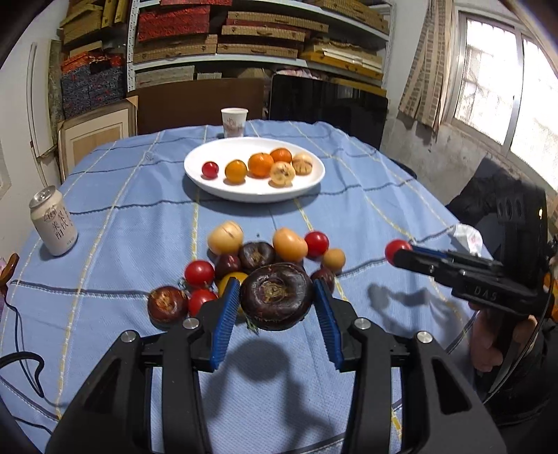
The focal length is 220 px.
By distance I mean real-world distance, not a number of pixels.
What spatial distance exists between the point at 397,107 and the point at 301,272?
1.920 m

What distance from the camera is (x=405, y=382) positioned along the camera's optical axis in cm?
5.5

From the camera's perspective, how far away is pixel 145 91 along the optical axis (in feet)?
3.062

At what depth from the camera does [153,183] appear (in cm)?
34.3

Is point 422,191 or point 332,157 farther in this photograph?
point 332,157

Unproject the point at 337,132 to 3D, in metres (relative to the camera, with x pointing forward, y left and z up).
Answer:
(0.649, -0.207, 0.329)

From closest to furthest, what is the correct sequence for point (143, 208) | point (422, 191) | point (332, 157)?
point (143, 208) < point (422, 191) < point (332, 157)

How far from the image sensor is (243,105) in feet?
3.947

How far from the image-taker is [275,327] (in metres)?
0.104

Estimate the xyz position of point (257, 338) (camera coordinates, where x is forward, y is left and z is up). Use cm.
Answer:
(17.5, 1.6, -9.7)

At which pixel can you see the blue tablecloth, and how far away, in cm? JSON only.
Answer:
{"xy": [366, 217], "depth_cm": 32.8}

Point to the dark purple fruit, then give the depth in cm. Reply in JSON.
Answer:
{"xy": [276, 296], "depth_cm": 11.0}

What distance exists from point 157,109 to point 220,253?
1.301 meters

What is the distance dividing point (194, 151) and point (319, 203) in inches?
10.16

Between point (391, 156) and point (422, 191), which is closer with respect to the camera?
point (422, 191)

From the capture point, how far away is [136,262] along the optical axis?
0.707ft

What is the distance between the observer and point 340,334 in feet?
0.239

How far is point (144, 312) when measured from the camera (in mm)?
173

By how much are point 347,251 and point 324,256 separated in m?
0.049
